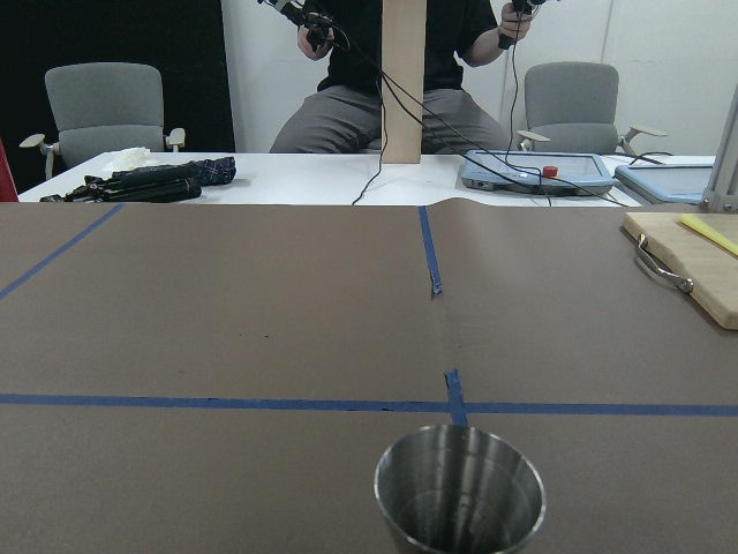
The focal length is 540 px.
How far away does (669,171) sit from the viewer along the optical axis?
1125mm

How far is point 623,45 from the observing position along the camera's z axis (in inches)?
93.44

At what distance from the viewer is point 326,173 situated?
1.23 metres

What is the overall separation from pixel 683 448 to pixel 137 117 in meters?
2.38

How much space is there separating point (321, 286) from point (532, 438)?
24.8 cm

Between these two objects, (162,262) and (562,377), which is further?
(162,262)

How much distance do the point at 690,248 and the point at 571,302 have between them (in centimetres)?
16.4

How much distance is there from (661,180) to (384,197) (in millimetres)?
553

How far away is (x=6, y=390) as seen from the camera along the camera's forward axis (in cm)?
37.3

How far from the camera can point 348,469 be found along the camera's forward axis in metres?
0.31

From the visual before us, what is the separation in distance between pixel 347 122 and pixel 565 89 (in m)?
1.21

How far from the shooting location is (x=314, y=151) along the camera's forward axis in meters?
1.42

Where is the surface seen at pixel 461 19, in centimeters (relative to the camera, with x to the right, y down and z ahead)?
(26.8, -75.7, 155.6)

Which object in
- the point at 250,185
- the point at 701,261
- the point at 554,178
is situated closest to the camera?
the point at 701,261

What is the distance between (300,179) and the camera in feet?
3.88

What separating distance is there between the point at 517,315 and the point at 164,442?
0.29 meters

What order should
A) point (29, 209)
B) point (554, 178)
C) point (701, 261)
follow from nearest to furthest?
point (701, 261) → point (29, 209) → point (554, 178)

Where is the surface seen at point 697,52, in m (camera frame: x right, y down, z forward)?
(1.463, -1.016, 2.382)

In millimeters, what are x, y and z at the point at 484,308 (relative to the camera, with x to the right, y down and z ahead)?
(102, 25, 473)

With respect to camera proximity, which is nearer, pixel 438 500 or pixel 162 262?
pixel 438 500

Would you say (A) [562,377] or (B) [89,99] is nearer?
(A) [562,377]

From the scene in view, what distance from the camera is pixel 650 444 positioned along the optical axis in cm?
32.6

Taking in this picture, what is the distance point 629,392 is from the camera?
0.37m
